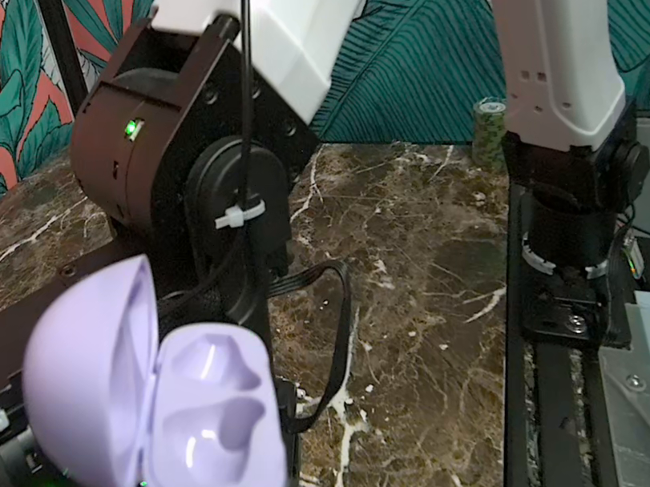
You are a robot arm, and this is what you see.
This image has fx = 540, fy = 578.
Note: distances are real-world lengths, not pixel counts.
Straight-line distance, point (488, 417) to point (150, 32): 13.8 in.
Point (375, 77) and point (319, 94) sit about 26.1 in from each other.
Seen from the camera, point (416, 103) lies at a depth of 32.3 in.
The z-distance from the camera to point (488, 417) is 16.7 in.
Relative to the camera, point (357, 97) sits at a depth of 33.1 in.
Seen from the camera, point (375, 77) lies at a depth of 32.2 in.
